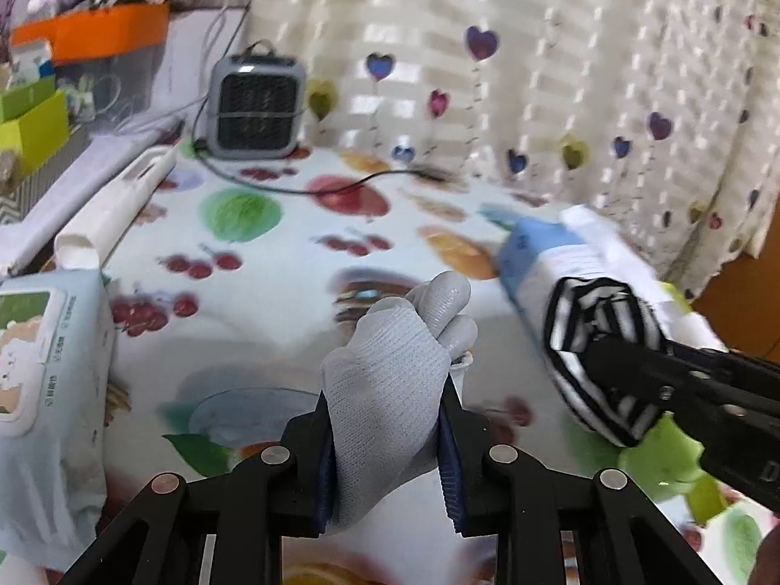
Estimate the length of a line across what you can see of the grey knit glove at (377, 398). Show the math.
Actual size ≈ 3.3 cm
Edges: (319, 380), (437, 417)
Size in the image = √((437 - 319)² + (417 - 380)²) = 124 px
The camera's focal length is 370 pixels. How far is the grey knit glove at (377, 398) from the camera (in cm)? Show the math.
Depth = focal length × actual size / size in the image = 370 × 3.3 / 124 = 9.8 cm
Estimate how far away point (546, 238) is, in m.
0.291
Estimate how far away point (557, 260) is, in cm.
27.0
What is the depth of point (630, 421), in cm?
11.2
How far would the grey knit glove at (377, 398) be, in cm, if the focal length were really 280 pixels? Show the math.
Depth = focal length × actual size / size in the image = 280 × 3.3 / 124 = 7.5 cm
